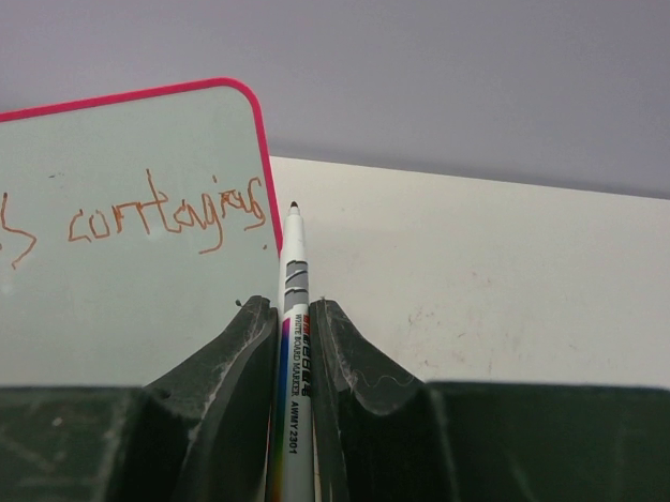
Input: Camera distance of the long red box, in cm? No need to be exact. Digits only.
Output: Not in the image.
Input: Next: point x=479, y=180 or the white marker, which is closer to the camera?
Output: white marker
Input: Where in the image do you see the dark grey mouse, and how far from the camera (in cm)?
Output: Can't see any dark grey mouse.
